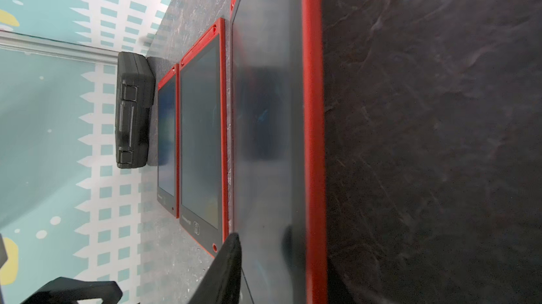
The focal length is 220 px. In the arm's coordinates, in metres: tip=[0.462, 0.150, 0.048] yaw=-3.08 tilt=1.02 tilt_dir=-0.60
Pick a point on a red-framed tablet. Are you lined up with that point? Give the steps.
Red-framed tablet: at (203, 189)
Where the gripper would land if lowered vertically: (325, 232)
Error right in the image ~ -0.172 m
Error up in the image ~ -0.004 m
Image right, in the arm's axes = (cos(yaw), sin(yaw)) = (cos(-3.08), sin(-3.08)) = (-0.998, -0.062)
Image up, in the arm's axes = (-sin(yaw), cos(yaw)) = (0.062, -0.998)
Move = error right * image right + error up * image up = -0.172 * (-0.998, -0.062) + (-0.004) * (0.062, -0.998) = (0.171, 0.015) m
Target = tip + move = (0.462, 0.150) + (0.171, 0.015) = (0.633, 0.165) m
Length of the move = sqrt(0.171**2 + 0.015**2) = 0.172 m
Lined up (within 0.02 m)? 0.172 >= 0.02, so no
